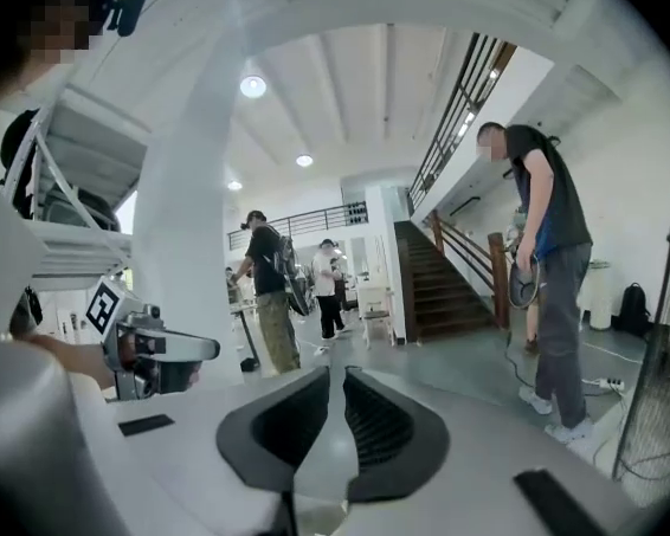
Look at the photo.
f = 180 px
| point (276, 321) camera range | 1635 millimeters |
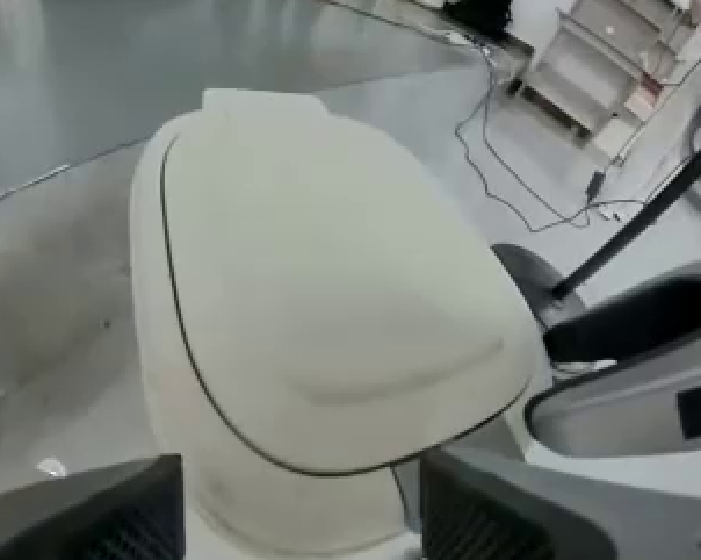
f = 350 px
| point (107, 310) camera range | 464 millimeters |
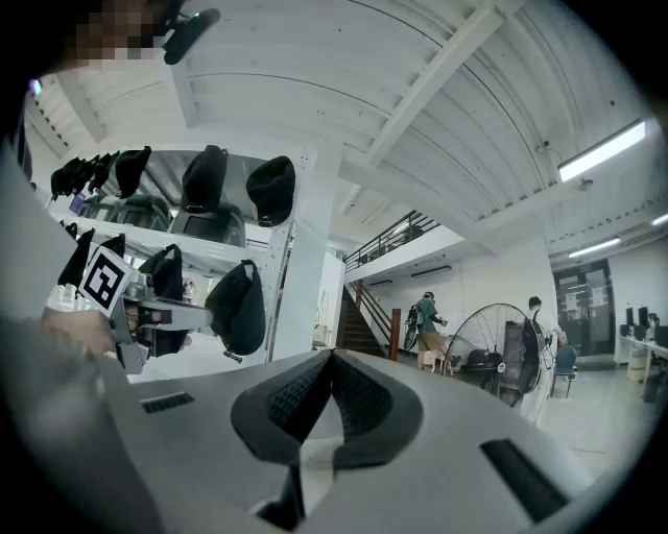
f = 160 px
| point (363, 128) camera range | 1090 millimeters |
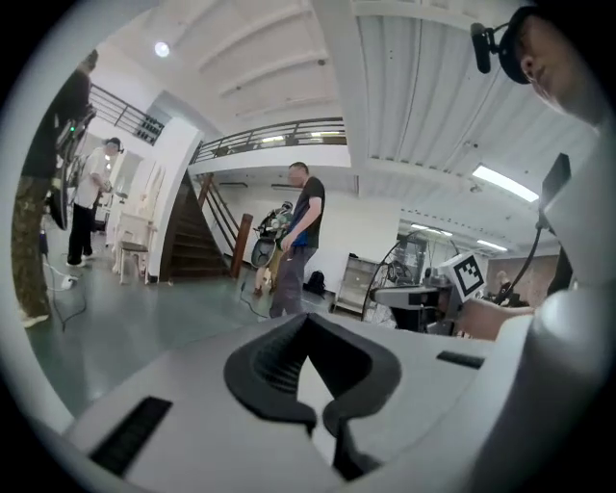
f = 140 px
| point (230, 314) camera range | 1428 millimeters |
